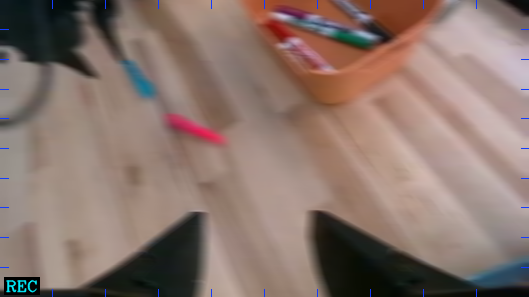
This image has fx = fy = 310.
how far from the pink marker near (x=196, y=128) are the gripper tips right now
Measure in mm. 288 mm.
